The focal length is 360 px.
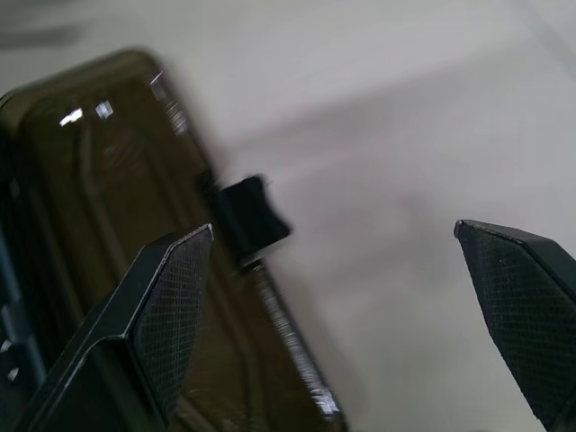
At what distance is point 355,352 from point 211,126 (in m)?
0.13

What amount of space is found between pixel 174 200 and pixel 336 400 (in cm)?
11.3

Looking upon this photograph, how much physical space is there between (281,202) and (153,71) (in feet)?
0.34

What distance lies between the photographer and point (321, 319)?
151 mm

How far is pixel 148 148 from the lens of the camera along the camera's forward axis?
0.587ft

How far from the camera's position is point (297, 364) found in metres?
0.15

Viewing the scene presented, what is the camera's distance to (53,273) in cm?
15.6

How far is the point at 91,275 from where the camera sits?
0.517 feet

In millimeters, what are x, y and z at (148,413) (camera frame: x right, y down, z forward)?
(-24, 36, 63)

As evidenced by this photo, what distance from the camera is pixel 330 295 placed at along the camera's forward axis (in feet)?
0.50

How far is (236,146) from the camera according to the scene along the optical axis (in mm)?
180

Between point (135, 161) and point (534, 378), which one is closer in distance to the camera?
point (534, 378)

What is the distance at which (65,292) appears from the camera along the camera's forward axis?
0.15m

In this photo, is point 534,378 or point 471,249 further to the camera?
point 471,249

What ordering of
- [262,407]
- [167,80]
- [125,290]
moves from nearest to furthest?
[125,290] → [262,407] → [167,80]

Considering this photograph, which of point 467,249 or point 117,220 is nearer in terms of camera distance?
point 467,249

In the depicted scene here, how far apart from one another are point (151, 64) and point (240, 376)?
16.6 centimetres

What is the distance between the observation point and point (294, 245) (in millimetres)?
163

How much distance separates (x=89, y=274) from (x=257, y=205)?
82mm

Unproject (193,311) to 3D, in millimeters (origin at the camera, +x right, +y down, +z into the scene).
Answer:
(-22, 23, 86)

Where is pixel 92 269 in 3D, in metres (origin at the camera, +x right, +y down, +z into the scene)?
(-0.086, 0.024, 0.159)

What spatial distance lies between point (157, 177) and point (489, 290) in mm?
147

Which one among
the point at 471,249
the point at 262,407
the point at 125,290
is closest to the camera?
the point at 125,290
